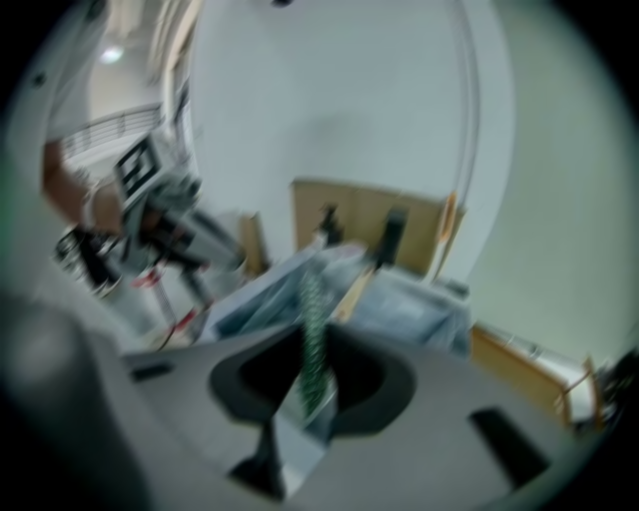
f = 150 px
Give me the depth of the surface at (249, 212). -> It's 94.6 cm away.
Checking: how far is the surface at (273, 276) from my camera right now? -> It's about 38.6 cm away.
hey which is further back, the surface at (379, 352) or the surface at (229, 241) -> It's the surface at (229, 241).
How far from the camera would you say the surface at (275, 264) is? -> The camera is 101.4 cm from the surface at (275, 264).
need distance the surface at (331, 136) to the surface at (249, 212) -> My estimate is 73.4 cm.
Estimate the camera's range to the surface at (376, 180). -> Maybe 41.9 cm.
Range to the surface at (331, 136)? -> 43.6 cm from the camera.
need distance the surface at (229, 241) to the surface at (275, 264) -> Roughly 85.9 cm in a straight line.
